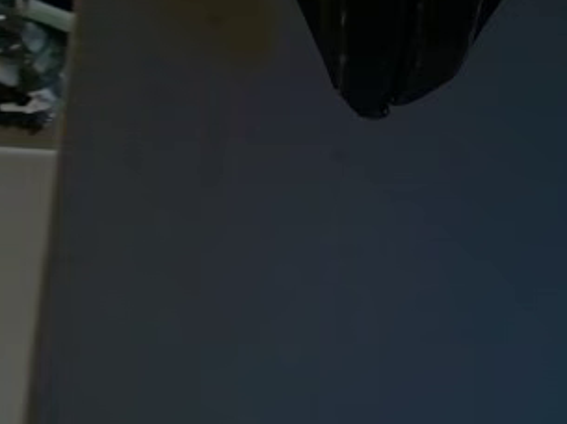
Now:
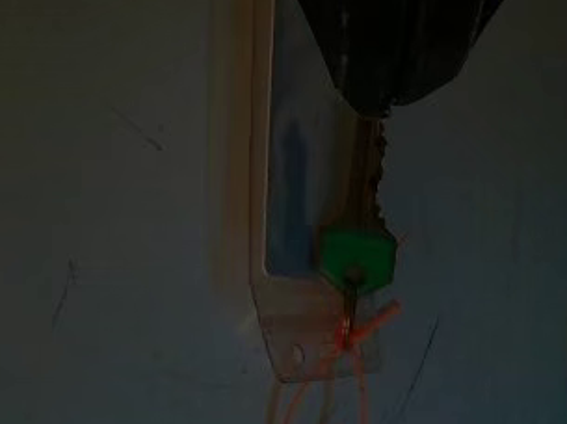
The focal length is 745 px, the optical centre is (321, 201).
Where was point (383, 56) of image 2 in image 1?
on the gripper
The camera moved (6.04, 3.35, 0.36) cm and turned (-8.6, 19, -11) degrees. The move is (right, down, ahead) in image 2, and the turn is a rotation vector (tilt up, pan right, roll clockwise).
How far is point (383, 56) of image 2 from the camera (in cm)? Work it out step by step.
Same point in image 1: it moves with the camera, so can't triangulate
Estimated depth ≈ 8.5 cm
